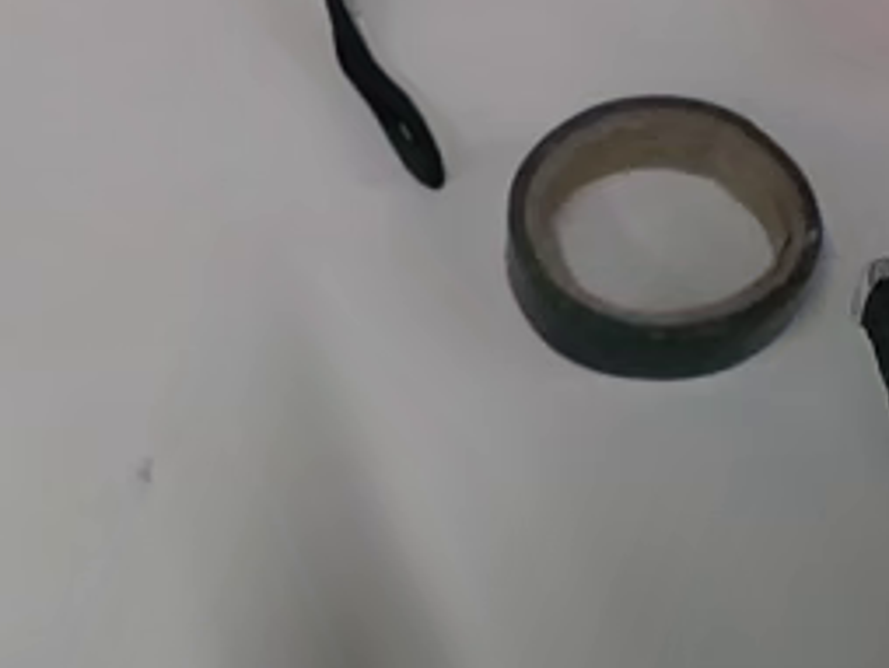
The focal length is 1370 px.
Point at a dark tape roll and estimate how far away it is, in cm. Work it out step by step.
Location: (680, 134)
Edges: (509, 237), (820, 237)
Size in pixels = 820 - 509 = 311 px
Physical size ≈ 4.1 cm
Distance = focal length × physical size / size in pixels = 1370 × 4.1 / 311 = 18.1 cm
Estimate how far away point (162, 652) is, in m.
0.16
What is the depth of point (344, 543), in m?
0.17
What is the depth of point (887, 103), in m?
0.20
